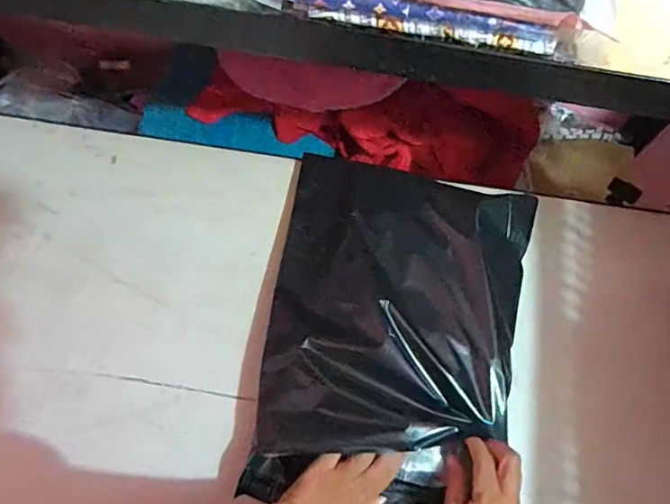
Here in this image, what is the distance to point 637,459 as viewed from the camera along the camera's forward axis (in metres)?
0.614

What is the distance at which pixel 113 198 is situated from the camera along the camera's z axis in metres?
0.656

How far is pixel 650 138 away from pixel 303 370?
0.945 metres

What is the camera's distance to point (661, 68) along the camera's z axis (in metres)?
0.491

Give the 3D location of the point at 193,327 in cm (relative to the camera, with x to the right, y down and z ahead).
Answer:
(-16.8, 9.1, 63.3)

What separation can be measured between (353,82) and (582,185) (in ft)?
1.840

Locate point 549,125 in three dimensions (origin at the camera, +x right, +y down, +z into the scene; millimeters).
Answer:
(466, -272, 1108)

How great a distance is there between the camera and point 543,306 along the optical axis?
1.927 ft

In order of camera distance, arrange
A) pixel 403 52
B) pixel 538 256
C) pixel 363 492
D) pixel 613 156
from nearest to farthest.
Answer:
pixel 363 492 → pixel 538 256 → pixel 403 52 → pixel 613 156

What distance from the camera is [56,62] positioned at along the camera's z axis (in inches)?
47.64

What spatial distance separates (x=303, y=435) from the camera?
0.497 meters

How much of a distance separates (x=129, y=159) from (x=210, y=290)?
0.632ft

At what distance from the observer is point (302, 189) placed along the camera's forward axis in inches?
24.33

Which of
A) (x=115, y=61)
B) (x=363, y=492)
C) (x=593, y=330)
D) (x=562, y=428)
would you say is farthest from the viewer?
(x=115, y=61)

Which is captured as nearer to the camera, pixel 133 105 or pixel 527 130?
pixel 527 130

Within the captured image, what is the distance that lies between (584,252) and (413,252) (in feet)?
0.699

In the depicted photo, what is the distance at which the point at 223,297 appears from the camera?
641 mm

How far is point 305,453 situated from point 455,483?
0.473ft

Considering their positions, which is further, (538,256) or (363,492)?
(538,256)

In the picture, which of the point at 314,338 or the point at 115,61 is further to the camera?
the point at 115,61

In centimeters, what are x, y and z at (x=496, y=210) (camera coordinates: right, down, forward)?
(18.3, -4.6, 57.9)

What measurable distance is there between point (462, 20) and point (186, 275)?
41.9 centimetres

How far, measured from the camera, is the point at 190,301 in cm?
64.0
